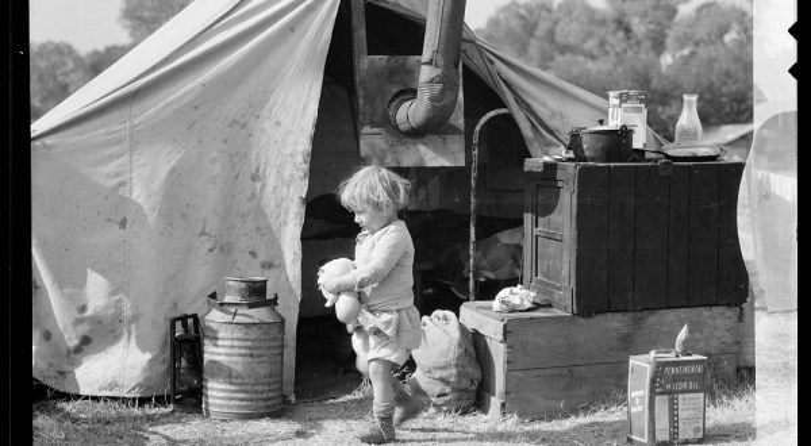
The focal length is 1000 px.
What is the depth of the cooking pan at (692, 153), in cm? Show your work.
Opposite edges: (661, 152), (723, 152)
True span ≈ 33.4 cm
Apparent span = 723 − 661 = 62 px
Depth = focal length × true span / apparent span = 1000 × 33.4 / 62 = 538.7 cm
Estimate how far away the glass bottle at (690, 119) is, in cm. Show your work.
Opposite edges: (688, 93), (688, 144)
True span ≈ 27.9 cm
Apparent span = 144 − 93 = 51 px
Depth = focal length × true span / apparent span = 1000 × 27.9 / 51 = 547.1 cm
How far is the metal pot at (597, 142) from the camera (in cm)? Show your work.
Opposite edges: (569, 144), (632, 143)
True span ≈ 32.6 cm
Apparent span = √((632 − 569)² + (144 − 143)²) = 63 px
Depth = focal length × true span / apparent span = 1000 × 32.6 / 63 = 517.5 cm
